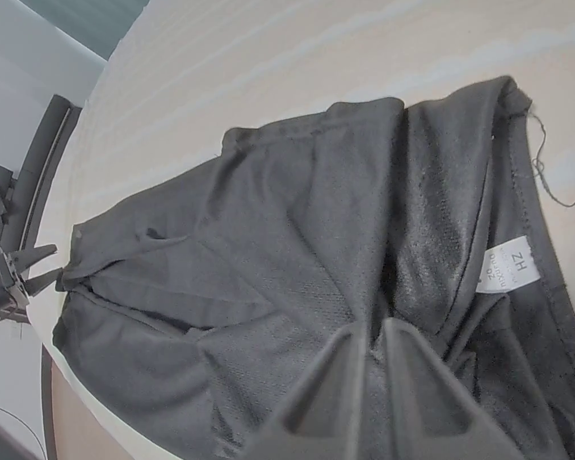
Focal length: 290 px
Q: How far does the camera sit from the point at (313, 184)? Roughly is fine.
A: 16 cm
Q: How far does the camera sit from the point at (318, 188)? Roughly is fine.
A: 16 cm
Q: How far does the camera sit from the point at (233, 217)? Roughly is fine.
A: 20 cm
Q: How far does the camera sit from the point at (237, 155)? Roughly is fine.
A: 20 cm
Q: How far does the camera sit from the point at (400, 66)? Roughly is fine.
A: 16 cm
